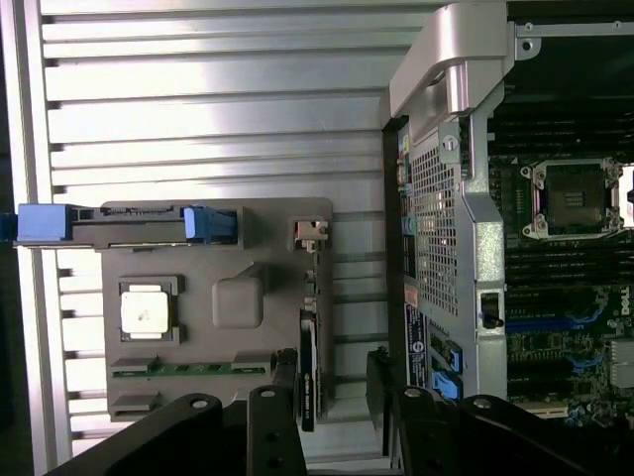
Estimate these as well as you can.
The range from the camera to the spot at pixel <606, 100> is 14.2 in.
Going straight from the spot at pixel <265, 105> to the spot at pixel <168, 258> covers 6.8 in.
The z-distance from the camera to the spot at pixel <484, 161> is 8.9 in.
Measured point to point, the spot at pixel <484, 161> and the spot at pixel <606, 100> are 9.2 in apart.
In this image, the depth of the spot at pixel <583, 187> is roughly 14.3 in.
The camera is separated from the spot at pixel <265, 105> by 14.8 in.
